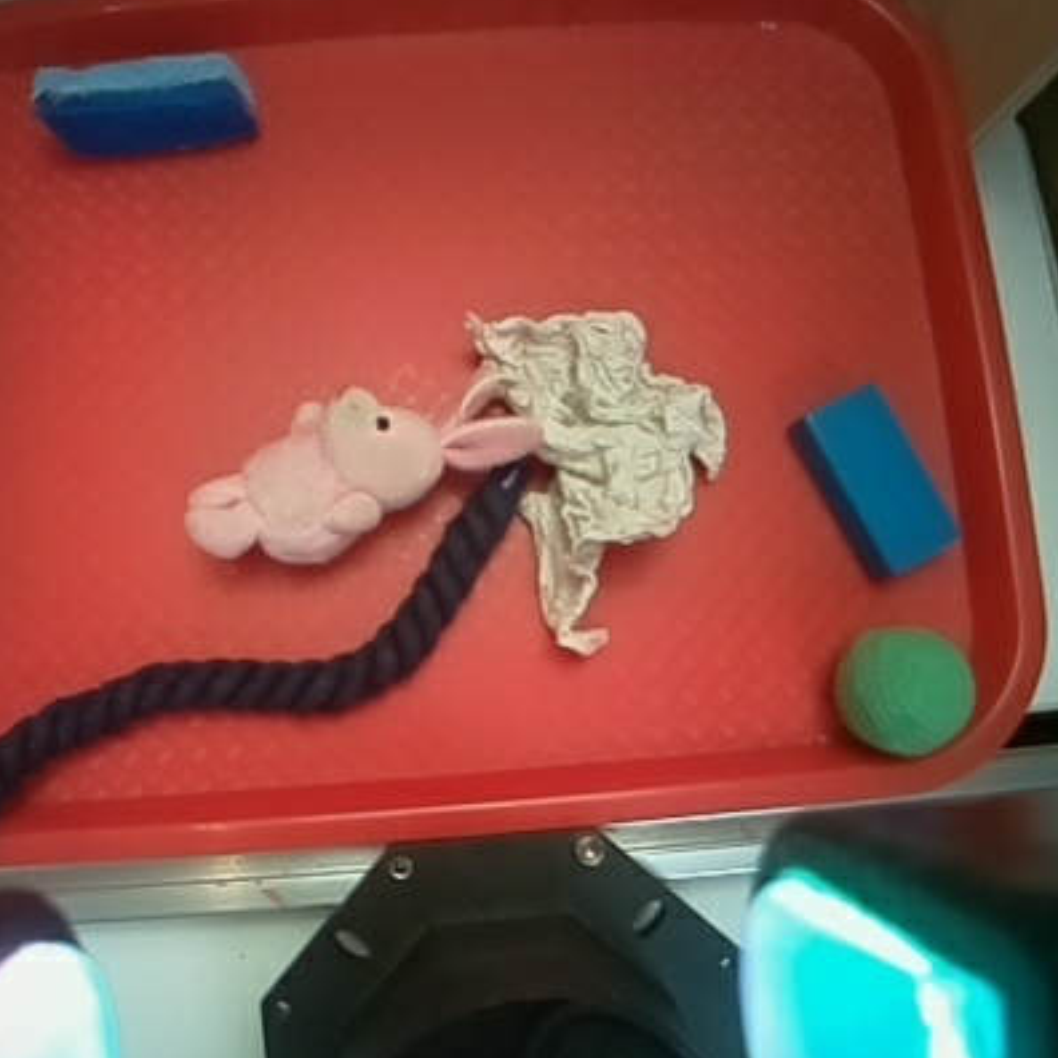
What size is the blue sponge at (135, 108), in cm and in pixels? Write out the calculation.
True size ≈ 6.9 cm
Edge pixels: (43, 118), (250, 96)
Size in the image = √((250 - 43)² + (118 - 96)²) = 208 px
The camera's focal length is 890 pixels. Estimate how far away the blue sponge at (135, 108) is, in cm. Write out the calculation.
Distance = focal length · true size / size in the image = 890 · 6.9 / 208 = 29.5 cm
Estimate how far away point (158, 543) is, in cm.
29.5
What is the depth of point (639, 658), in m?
0.295
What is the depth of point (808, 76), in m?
0.313
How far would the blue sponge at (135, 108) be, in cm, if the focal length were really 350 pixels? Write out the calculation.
Distance = focal length · true size / size in the image = 350 · 6.9 / 208 = 11.6 cm
